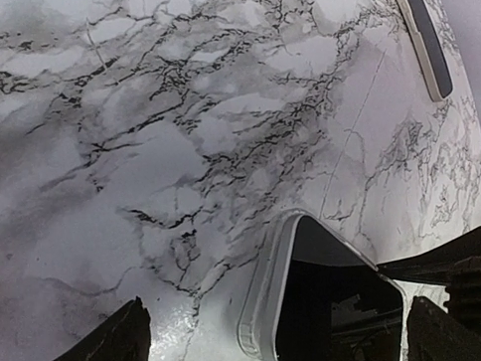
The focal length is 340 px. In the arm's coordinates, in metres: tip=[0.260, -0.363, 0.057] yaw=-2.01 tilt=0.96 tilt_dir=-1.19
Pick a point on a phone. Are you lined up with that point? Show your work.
Phone: pixel (432, 61)
Spot straight below the gripper: (196, 295)
Offset right in the image ≈ 0.279 m
Offset up in the image ≈ 0.197 m
Image right, in the arm's axes = (cos(yaw), sin(yaw)) = (cos(-2.01), sin(-2.01)) = (-0.425, -0.905)
Image up, in the arm's axes = (-sin(yaw), cos(yaw)) = (0.905, -0.425)
Move = offset right × image right + offset up × image up = 0.279 × (-0.425, -0.905) + 0.197 × (0.905, -0.425) = (0.060, -0.336) m
Target = tip + move = (0.260, -0.363) + (0.060, -0.336) = (0.320, -0.699) m
Length of the move = √(0.060² + (-0.336)²) = 0.341 m
Lined up (within 0.02 m)? 0.341 ≥ 0.02, so no
